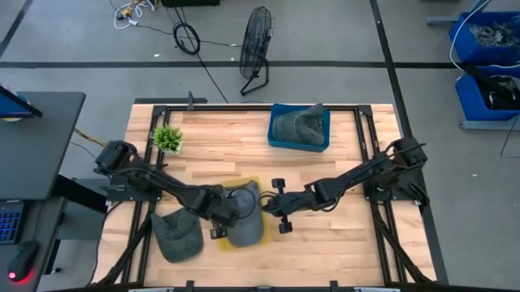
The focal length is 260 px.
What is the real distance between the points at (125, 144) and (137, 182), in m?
0.236
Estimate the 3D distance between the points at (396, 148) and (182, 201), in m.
0.594
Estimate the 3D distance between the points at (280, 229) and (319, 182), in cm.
20.6
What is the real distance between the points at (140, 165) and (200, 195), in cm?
17.5
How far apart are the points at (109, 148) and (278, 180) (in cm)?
50.7
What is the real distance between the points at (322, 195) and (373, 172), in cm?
16.0
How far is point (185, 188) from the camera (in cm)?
70.7
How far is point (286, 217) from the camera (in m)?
0.857
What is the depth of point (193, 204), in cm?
70.8
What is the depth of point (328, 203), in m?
0.751
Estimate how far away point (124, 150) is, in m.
0.683
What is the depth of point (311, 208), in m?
0.789
